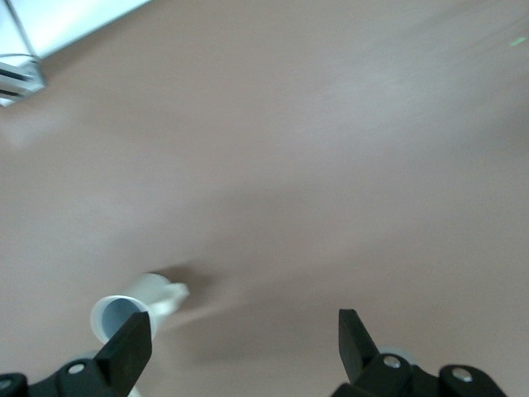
Along the approach direction, how far is the cup past the fingertips in cm? Number only.

29.9

Figure out whether the cup lies left or right of the hand.

left

